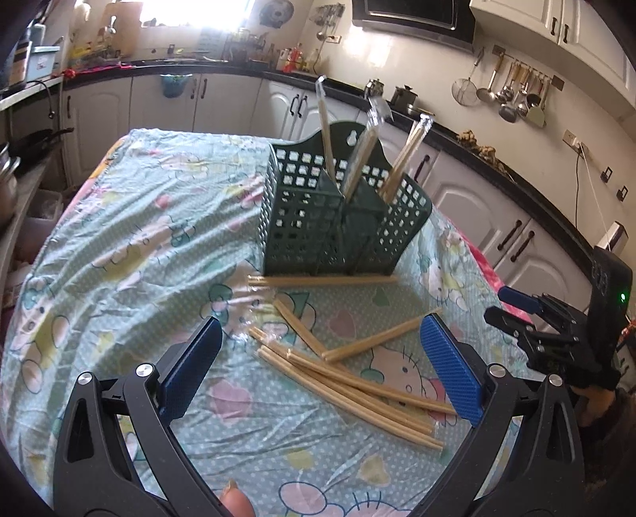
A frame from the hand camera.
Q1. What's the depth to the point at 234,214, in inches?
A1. 12.5

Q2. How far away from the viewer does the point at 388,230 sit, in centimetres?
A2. 26.4

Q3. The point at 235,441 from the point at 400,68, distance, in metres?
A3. 1.748

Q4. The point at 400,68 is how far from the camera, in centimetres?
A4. 115.1

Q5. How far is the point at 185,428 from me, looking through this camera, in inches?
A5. 4.9

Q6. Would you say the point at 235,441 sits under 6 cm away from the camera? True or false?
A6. False

